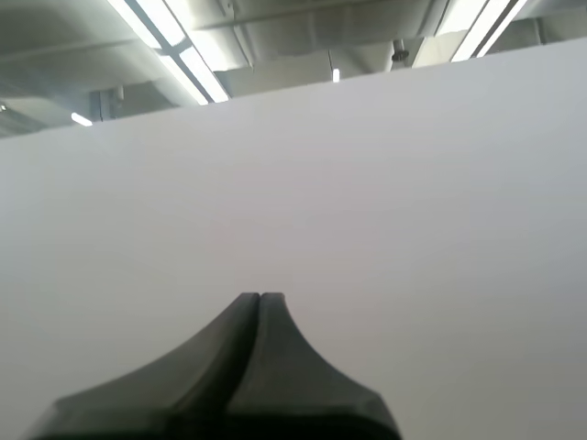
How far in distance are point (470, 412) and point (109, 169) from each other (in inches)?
18.71

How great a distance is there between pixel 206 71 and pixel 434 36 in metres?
1.66

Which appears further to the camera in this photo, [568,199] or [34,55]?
[34,55]

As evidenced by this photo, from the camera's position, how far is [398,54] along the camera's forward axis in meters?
2.76

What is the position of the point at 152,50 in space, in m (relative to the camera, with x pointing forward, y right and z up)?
(2.107, -0.878, 1.004)

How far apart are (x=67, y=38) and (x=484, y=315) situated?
2.57 metres

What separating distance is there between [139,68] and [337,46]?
139.1cm

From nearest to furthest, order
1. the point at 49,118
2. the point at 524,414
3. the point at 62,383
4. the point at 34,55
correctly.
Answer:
the point at 524,414 < the point at 62,383 < the point at 34,55 < the point at 49,118

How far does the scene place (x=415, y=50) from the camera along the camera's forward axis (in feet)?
9.06

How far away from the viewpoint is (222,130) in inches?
15.88

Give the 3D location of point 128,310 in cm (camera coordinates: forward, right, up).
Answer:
(41.4, -20.0, -10.7)

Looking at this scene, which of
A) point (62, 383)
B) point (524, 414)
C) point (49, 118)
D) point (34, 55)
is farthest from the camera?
point (49, 118)

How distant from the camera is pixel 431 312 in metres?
0.37

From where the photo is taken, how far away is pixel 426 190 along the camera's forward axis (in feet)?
1.27

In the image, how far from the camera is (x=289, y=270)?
1.295ft

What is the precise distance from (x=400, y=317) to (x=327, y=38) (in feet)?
8.25

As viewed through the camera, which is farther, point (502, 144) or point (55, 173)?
point (55, 173)

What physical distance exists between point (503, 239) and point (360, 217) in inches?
5.80

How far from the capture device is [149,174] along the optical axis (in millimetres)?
421

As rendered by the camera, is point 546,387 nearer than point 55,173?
Yes

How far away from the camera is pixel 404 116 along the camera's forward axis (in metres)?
0.37

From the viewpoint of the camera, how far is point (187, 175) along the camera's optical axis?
16.29 inches

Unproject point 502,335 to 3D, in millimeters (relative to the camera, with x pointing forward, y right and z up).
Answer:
(354, 202, -116)
